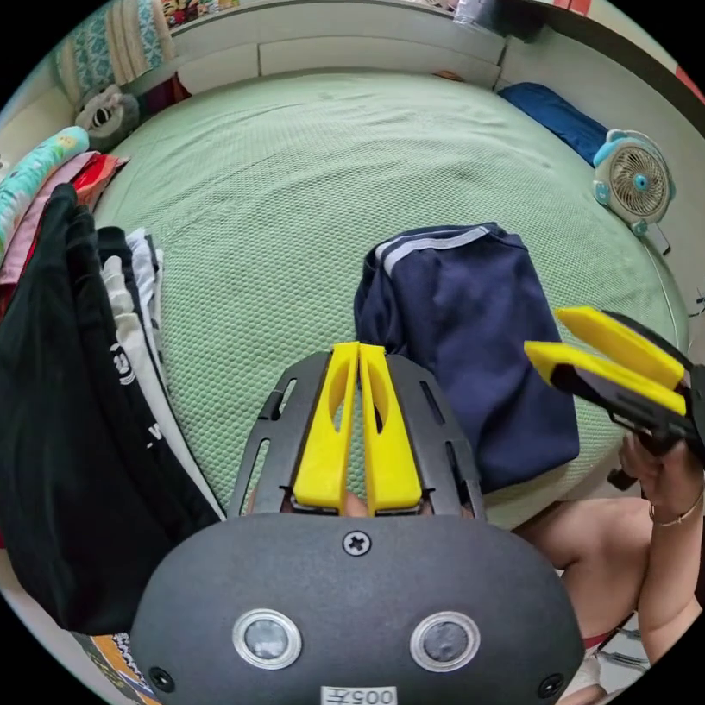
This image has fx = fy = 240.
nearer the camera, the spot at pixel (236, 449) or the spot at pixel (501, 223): the spot at pixel (236, 449)
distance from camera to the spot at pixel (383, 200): 33.9 cm
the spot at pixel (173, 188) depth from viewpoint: 36.7 cm
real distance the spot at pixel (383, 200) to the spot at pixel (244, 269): 23.4 cm
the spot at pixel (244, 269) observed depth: 29.1 cm
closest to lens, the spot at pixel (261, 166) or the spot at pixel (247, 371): the spot at pixel (247, 371)
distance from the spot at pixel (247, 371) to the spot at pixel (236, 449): 8.7 cm
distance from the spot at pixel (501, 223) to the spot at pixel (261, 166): 45.0 cm
